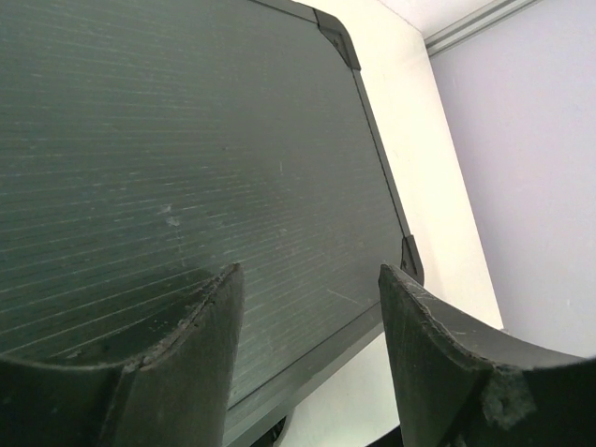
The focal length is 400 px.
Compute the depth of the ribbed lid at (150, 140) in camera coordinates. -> Approx. 15.8 centimetres.
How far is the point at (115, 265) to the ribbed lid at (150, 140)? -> Approx. 5.2 centimetres.
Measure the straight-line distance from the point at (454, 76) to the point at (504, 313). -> Approx. 46.1 centimetres.
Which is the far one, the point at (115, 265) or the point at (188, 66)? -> The point at (188, 66).
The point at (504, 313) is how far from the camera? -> Approx. 73.3 centimetres.
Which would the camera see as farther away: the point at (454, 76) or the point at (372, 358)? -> The point at (454, 76).
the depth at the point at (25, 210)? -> Approx. 11.8 centimetres.
